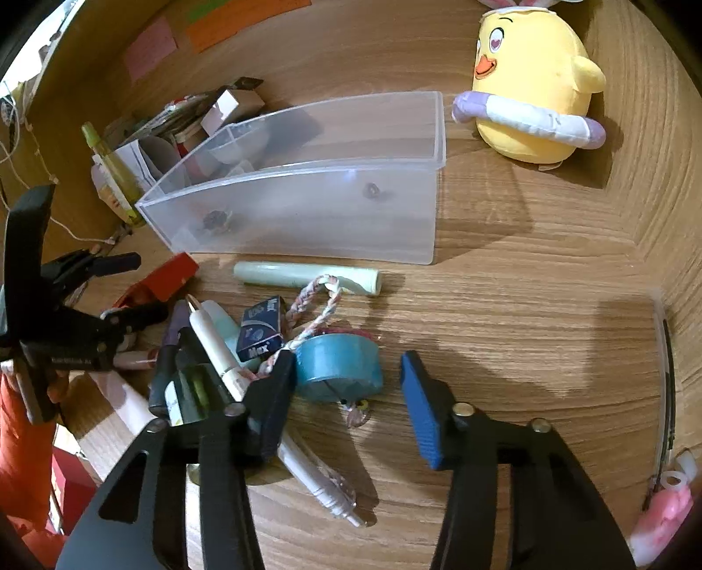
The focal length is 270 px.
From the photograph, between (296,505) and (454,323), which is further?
(454,323)

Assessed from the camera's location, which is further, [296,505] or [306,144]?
[306,144]

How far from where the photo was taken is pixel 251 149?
0.29 meters

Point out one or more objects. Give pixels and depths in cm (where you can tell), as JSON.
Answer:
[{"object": "teal round tin", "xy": [338, 366], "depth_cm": 10.3}, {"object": "braided cord", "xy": [320, 321]}]

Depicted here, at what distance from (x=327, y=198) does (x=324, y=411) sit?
4.38 inches

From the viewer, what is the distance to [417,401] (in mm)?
87

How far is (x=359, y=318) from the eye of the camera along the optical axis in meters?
0.15

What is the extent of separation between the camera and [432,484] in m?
0.09

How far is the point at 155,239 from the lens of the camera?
30.0 centimetres

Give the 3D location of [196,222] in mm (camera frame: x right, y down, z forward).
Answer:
(-123, -56, 195)

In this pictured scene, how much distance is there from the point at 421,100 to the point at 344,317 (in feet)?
0.69

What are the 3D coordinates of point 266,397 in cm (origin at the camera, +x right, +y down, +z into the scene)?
(-2.6, 3.5, 8.2)

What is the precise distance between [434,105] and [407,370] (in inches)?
9.16

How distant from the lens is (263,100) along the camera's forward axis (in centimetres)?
32.8

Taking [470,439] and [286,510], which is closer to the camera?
[470,439]

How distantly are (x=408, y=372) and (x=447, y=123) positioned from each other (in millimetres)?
349

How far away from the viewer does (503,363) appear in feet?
0.38

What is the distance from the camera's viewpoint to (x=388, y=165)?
0.11 metres
